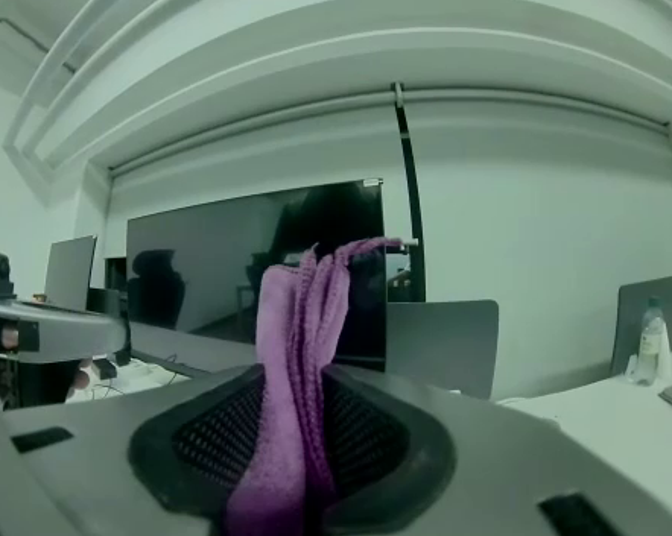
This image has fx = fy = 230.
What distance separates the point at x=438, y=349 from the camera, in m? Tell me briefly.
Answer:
The distance from the camera to the point at x=438, y=349 is 0.458 m.
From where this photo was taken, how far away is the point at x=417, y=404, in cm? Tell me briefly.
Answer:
The range from the camera to the point at x=417, y=404 is 7.2 cm.
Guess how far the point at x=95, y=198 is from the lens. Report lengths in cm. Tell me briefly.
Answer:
The estimated depth of the point at x=95, y=198 from the camera is 91.3 cm.
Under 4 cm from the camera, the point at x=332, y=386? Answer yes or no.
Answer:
No
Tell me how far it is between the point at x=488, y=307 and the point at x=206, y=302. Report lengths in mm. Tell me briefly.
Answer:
Measured point to point, the point at x=488, y=307 and the point at x=206, y=302 are 566 mm apart.
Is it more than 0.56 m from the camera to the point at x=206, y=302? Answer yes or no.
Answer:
No
